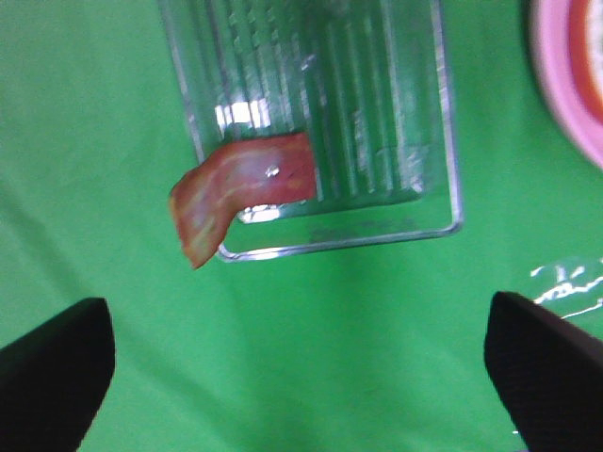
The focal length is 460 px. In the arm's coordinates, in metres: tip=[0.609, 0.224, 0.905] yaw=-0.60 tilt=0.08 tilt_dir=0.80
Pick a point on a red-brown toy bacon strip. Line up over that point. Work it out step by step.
Red-brown toy bacon strip: at (250, 173)
Where the gripper would land: (291, 181)
Offset right in the picture ≈ -0.024 m
Offset up in the picture ≈ 0.004 m
Picture right, in the arm's axes = (cos(yaw), sin(yaw)) = (cos(-0.60), sin(-0.60)) = (0.825, -0.565)
Picture up, in the arm's axes = (-sin(yaw), cos(yaw)) = (0.565, 0.825)
Move = offset right · picture right + offset up · picture up = -0.024 · (0.825, -0.565) + 0.004 · (0.565, 0.825) = (-0.018, 0.017) m
New position = tip + move = (0.609, 0.224) + (-0.018, 0.017) = (0.591, 0.241) m
Distance to move = √((-0.018)² + 0.017²) = 0.025 m
Lined up to begin with (within 0.02 m)? 0.025 ≥ 0.02, so no
